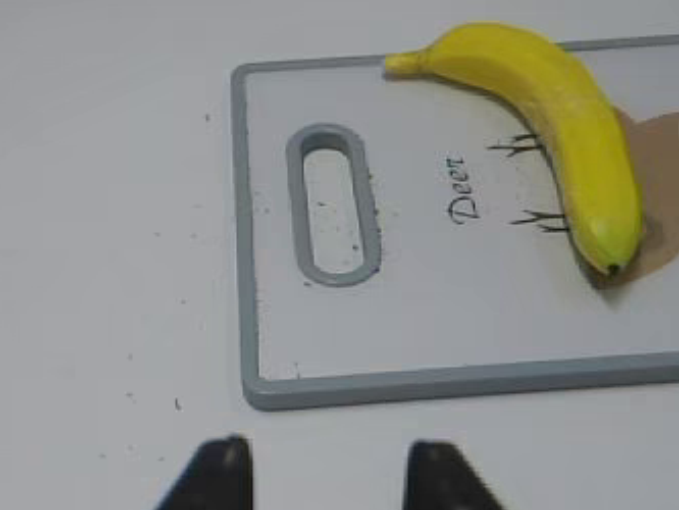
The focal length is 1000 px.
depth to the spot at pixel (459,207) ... 48.6cm.
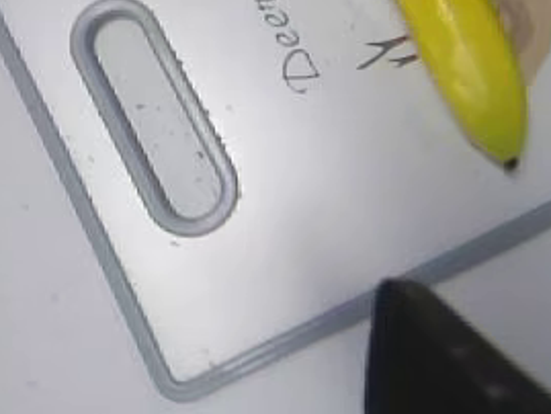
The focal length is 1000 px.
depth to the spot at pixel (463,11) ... 38.6cm.
